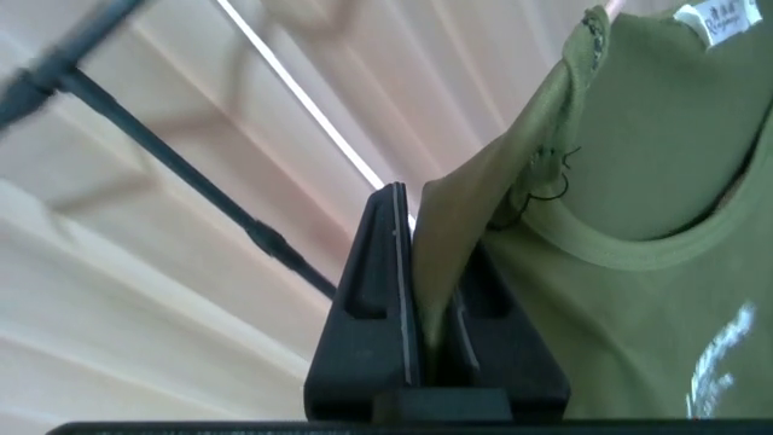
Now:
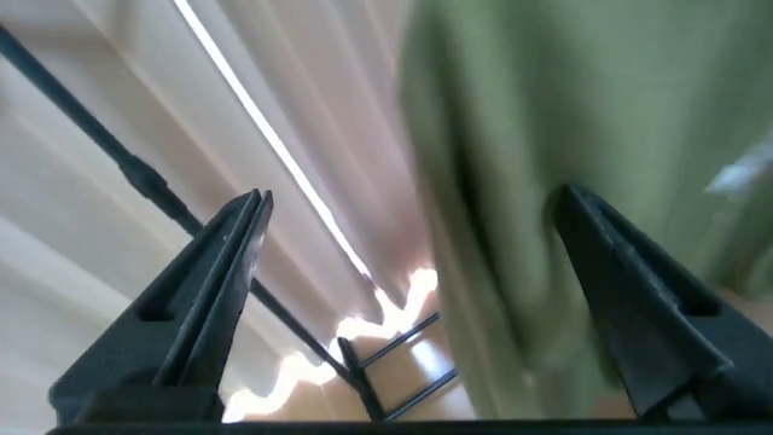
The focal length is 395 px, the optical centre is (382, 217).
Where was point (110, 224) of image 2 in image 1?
[240, 269]
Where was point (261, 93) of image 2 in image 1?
[357, 138]
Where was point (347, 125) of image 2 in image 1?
[440, 149]
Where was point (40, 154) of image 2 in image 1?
[183, 218]
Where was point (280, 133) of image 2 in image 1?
[378, 171]
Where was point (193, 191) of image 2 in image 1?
[305, 232]
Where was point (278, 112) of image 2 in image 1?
[374, 153]
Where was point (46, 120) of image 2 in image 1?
[185, 191]
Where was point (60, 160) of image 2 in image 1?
[198, 221]
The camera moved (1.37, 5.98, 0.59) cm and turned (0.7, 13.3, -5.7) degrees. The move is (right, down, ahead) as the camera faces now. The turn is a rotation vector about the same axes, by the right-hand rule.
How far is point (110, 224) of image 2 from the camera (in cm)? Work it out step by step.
Match in image 1: (240, 269)
Lens distortion: small
Without the rotation = (240, 269) rotated by (-0.7, -13.3, 5.7) degrees = (119, 260)
Shift in y = 260 − 224 = 36 px
Pixels from centre = 260 − 217 = 43 px
Depth = (focal length × move down − pixels from centre × move ahead) ÷ shift = (395 × 5.98 − 43 × 0.59) ÷ 36 = (2362.1 − 25.37) ÷ 36 = 2336.73 ÷ 36 = 64.9 cm
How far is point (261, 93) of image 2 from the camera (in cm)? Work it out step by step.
Match in image 1: (357, 138)
Lens distortion: small
Without the rotation = (357, 138) rotated by (-0.7, -13.3, 5.7) degrees = (270, 133)
Shift in y = 133 − 93 = 40 px
Pixels from centre = 133 − 217 = -84 px
Depth = (focal length × move down − pixels from centre × move ahead) ÷ shift = (395 × 5.98 − (-84) × 0.59) ÷ 40 = (2362.1 − (-49.56)) ÷ 40 = 2411.66 ÷ 40 = 60.3 cm
